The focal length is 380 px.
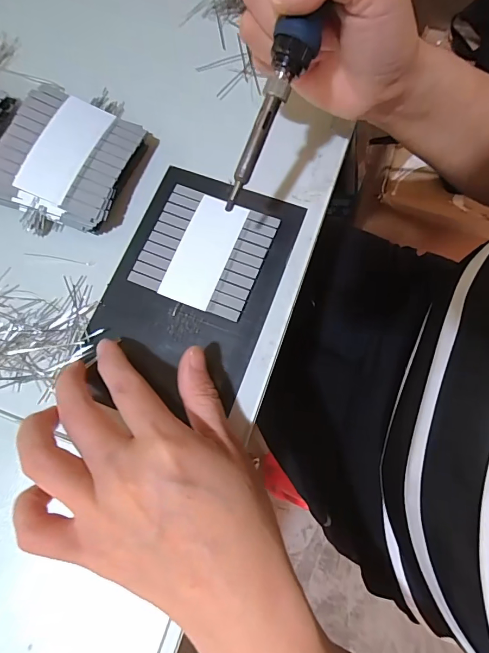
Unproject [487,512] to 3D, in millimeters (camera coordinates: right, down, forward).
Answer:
(117, 90, 182)

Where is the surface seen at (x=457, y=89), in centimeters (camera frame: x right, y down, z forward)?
(13.1, -14.5, 23.4)

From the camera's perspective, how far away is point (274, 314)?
0.816 feet

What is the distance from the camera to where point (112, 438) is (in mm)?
179

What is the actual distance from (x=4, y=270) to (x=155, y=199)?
11.4 cm

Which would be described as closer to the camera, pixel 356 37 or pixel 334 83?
pixel 356 37

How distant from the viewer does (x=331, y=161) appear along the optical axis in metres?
0.279

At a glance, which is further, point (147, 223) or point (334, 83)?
point (147, 223)

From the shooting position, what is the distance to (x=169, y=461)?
171mm

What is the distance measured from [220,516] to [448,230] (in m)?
0.522

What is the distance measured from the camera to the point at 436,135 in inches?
10.36

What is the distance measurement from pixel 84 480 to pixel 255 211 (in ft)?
0.635

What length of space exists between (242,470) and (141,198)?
199 millimetres

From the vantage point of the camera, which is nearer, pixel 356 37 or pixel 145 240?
pixel 356 37

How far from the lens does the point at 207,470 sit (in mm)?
174

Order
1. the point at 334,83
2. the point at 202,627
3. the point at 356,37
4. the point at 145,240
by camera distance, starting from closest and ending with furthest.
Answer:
the point at 202,627
the point at 356,37
the point at 334,83
the point at 145,240

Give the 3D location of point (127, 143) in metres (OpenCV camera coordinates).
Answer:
(-0.080, -0.126, 0.266)

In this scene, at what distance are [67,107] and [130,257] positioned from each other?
112 mm

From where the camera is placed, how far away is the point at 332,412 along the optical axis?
0.444 m

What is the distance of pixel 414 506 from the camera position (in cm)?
21.4

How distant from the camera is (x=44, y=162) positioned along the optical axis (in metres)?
0.255

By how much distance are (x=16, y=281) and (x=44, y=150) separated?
0.089 meters

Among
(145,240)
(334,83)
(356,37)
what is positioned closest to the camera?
(356,37)
